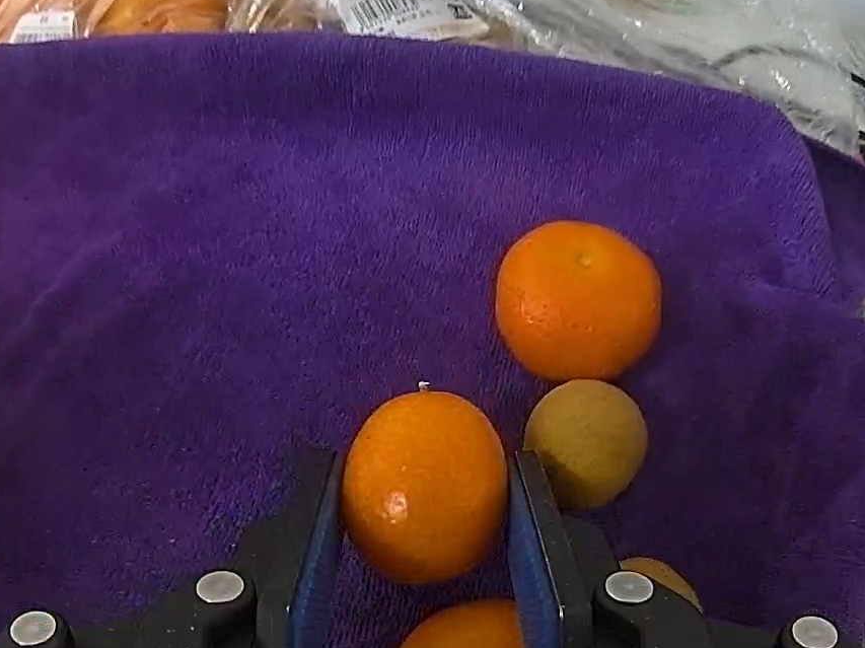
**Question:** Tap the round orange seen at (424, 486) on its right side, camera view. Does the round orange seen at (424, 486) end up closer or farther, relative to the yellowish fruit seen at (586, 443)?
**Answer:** farther

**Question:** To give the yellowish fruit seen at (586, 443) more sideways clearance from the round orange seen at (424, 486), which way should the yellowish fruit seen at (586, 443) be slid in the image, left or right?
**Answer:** right

